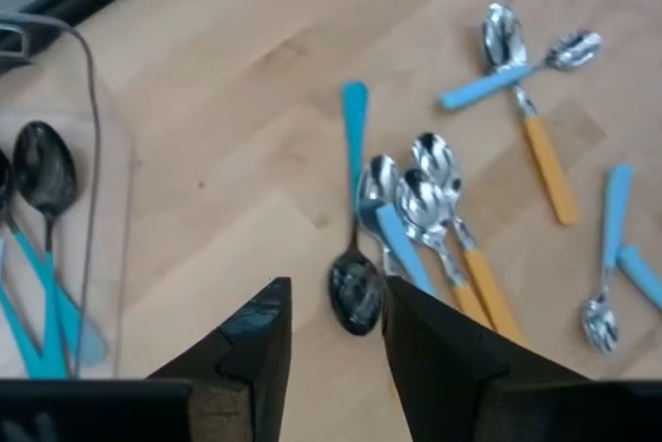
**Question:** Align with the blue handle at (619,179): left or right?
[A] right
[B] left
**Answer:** A

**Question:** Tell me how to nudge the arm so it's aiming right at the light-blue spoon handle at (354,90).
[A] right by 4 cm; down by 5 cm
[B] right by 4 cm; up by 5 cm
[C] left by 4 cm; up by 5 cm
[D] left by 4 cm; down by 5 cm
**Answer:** B

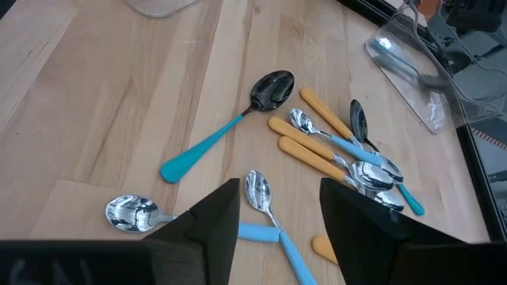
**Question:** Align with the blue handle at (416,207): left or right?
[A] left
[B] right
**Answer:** B

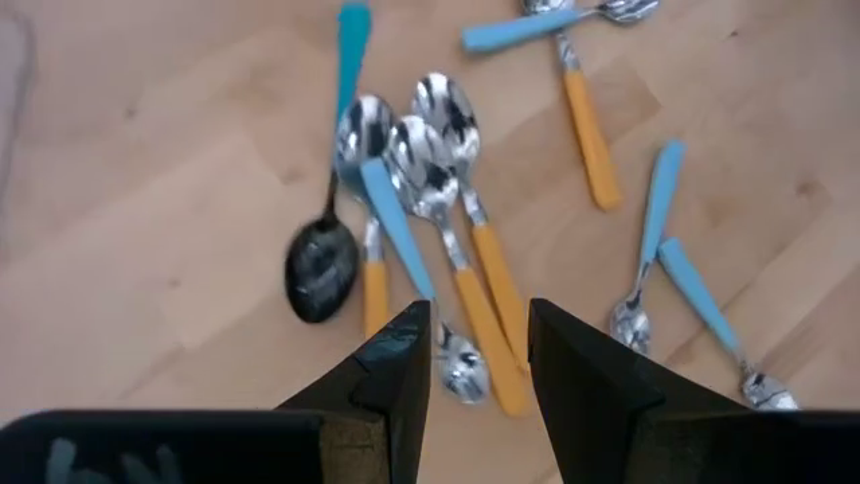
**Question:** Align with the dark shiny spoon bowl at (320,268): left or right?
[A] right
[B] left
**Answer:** B

